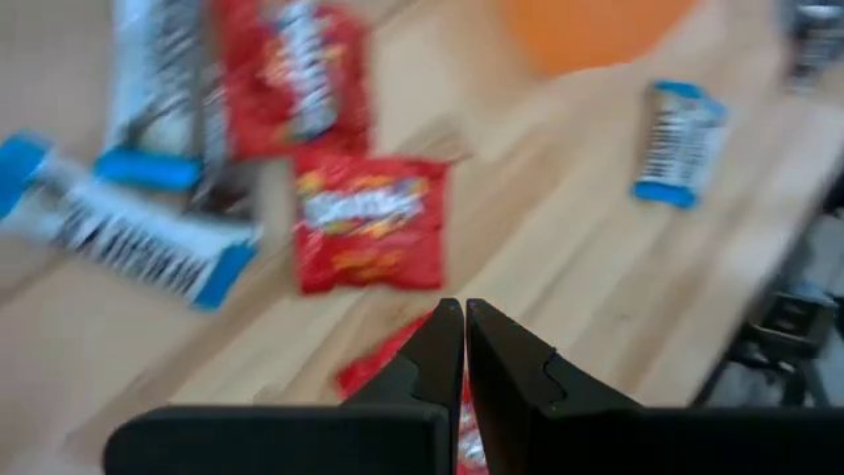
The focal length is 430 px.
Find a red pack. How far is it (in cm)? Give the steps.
Pixel: (371, 202)
Opposite edges: (297, 221), (443, 221)
Apparent size = 443 - 297 = 146 px
True size ≈ 7.7 cm
Distance from the camera = focal length * true size / apparent size = 430 * 7.7 / 146 = 22.7 cm
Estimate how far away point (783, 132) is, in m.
0.396
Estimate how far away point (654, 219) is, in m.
0.322
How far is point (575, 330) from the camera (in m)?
0.292
